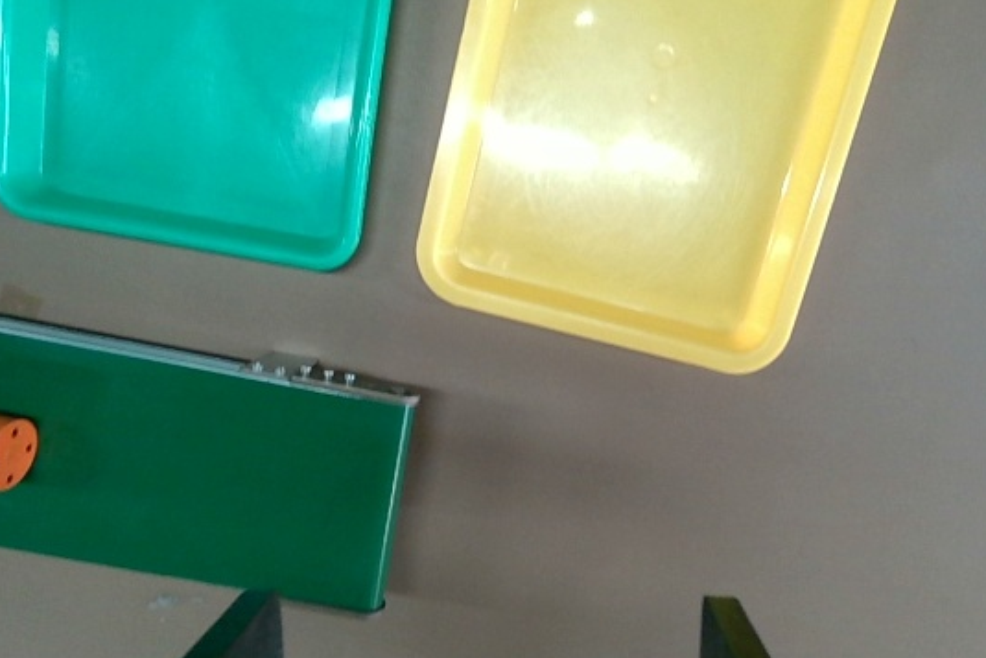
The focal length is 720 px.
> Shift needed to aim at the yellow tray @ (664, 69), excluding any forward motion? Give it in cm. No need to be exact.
10 to the right, 22 up
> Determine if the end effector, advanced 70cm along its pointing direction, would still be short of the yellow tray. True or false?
false
